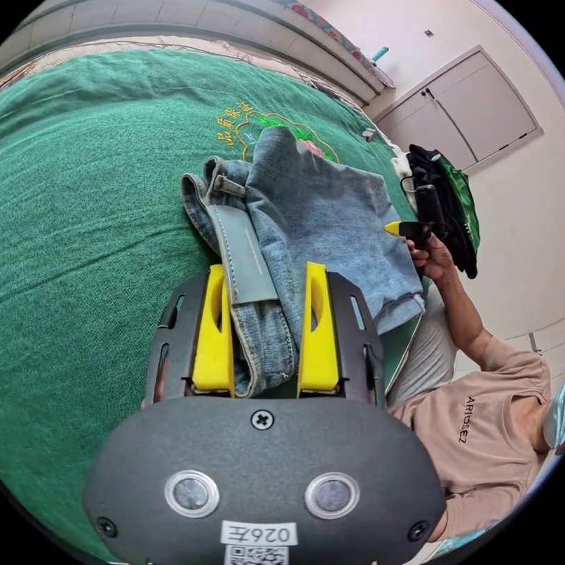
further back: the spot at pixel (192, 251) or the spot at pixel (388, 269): the spot at pixel (388, 269)
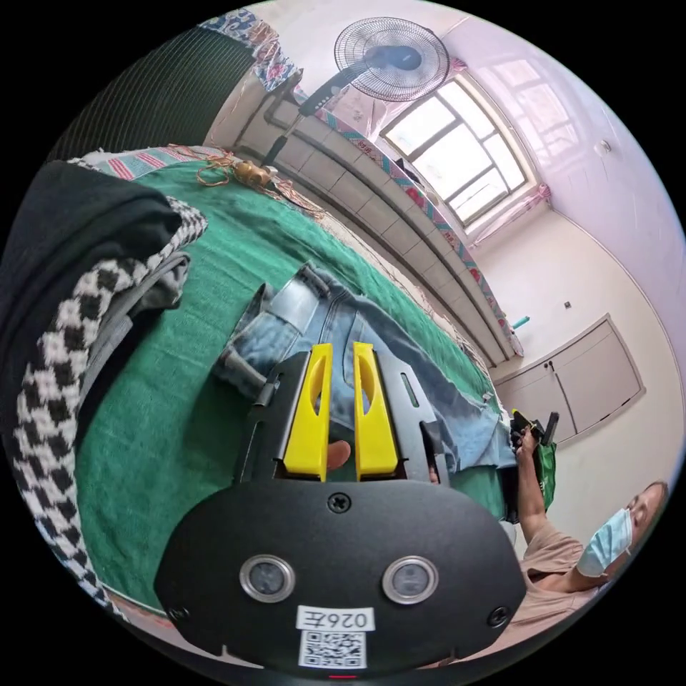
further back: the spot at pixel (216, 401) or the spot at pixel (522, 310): the spot at pixel (522, 310)
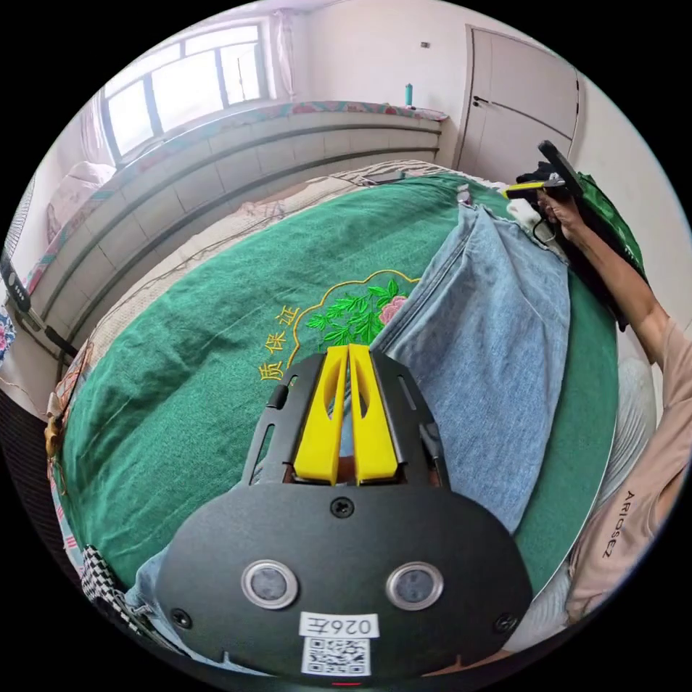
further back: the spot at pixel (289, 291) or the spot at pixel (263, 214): the spot at pixel (263, 214)
